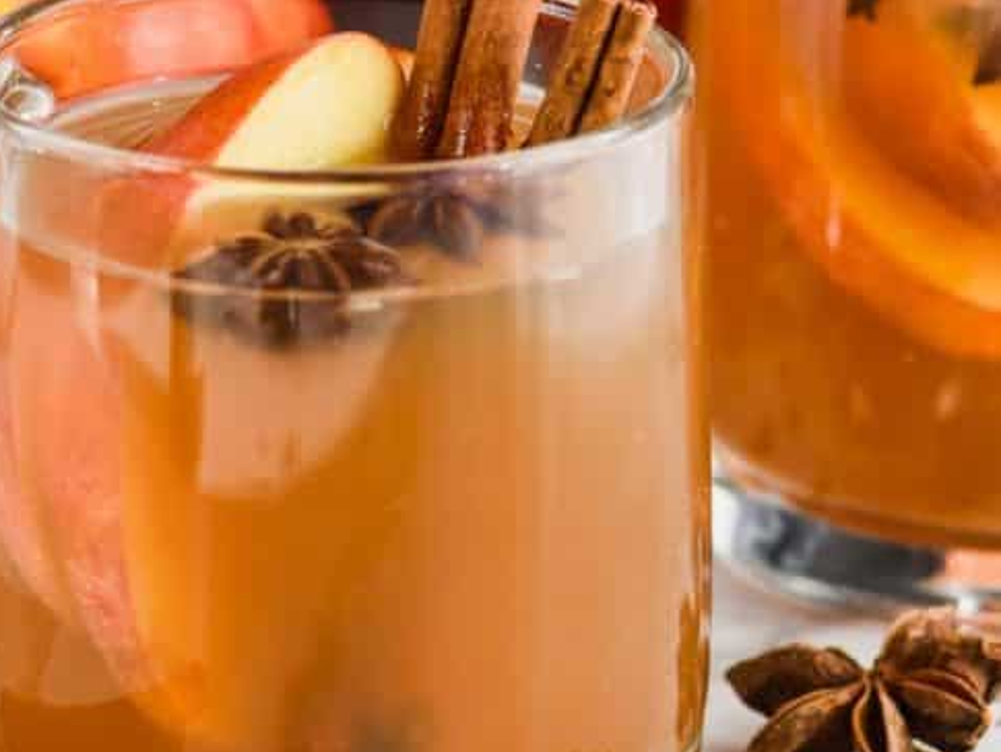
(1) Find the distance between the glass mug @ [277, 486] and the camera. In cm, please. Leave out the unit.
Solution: 56.4
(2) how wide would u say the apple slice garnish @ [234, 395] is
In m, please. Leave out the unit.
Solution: 0.027
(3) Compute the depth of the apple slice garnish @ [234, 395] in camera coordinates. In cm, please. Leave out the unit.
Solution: 56.3
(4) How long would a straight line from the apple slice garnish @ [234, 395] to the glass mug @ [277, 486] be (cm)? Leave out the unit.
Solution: 1.0
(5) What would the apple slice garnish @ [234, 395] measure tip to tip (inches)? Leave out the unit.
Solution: 2.7
